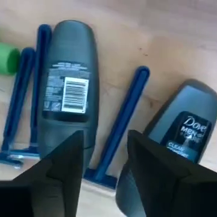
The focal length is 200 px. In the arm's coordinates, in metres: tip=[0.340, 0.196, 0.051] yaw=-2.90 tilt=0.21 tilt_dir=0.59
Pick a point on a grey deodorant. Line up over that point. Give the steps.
Grey deodorant: pixel (182, 135)
Where the gripper would land: (117, 102)
Gap right in the picture ≈ 0.047 m
Gap up in the picture ≈ -0.010 m
Picture right, in the arm's axes = (cos(yaw), sin(yaw)) = (cos(-2.90), sin(-2.90)) = (-0.971, -0.239)
Picture up, in the arm's axes = (-sin(yaw), cos(yaw)) = (0.239, -0.971)
Move = gap right × picture right + gap up × picture up = 0.047 × (-0.971, -0.239) + (-0.010) × (0.239, -0.971) = (-0.048, -0.002) m
Goal = tip + move = (0.340, 0.196) + (-0.048, -0.002) = (0.292, 0.194) m
Length of the move = √((-0.048)² + (-0.002)²) = 0.048 m
Lined up before the move (within 0.02 m)? 0.048 ≥ 0.02, so no
